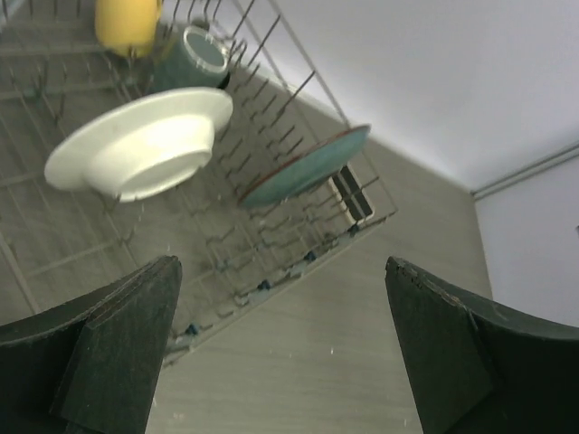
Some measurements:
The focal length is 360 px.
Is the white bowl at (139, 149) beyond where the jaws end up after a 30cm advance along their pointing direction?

no

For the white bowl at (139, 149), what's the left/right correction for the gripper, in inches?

It comes to 5.3in to the left.

